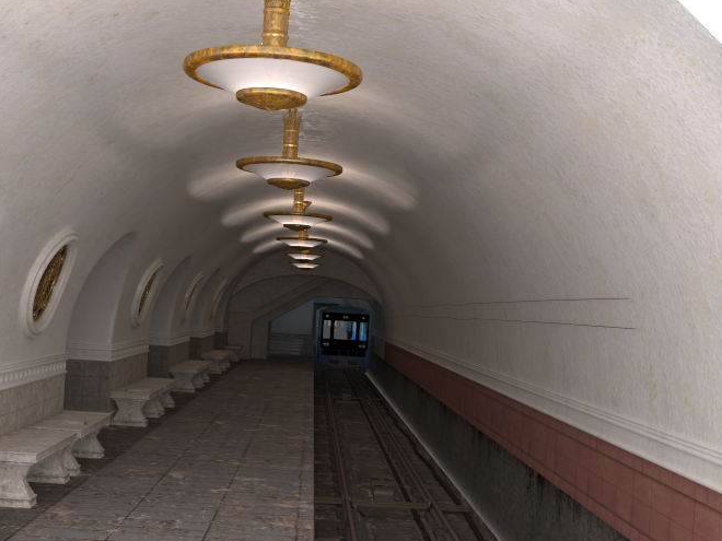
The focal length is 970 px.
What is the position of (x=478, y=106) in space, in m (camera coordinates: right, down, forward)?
(0.92, -1.28, 7.75)

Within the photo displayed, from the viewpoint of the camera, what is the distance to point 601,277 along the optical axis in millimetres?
8010

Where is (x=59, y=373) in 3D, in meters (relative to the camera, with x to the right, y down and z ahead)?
(-3.61, 1.23, 11.40)

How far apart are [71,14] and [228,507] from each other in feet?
16.6

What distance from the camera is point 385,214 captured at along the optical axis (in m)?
16.9

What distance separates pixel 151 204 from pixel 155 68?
205 inches

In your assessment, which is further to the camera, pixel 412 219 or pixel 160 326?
pixel 160 326

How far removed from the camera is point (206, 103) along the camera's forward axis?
366 inches

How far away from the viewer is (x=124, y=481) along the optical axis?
10.1m

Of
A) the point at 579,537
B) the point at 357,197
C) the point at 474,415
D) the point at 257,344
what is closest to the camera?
the point at 579,537

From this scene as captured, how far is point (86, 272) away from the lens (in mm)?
11829

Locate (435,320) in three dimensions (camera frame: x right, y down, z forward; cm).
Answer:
(150, 102, 1968)

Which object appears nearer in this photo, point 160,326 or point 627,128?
point 627,128

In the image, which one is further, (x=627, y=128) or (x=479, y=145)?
(x=479, y=145)

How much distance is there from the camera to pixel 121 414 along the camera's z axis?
47.6ft

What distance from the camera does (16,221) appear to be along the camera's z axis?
8.43 m

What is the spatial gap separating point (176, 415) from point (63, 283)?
601 cm

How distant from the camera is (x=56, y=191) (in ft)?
29.2

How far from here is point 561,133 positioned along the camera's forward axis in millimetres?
6907

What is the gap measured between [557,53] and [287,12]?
1601mm

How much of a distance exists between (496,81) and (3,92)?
3364 millimetres

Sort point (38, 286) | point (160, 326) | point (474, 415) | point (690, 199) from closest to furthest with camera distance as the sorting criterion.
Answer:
1. point (690, 199)
2. point (38, 286)
3. point (474, 415)
4. point (160, 326)

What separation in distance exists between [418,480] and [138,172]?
315 inches
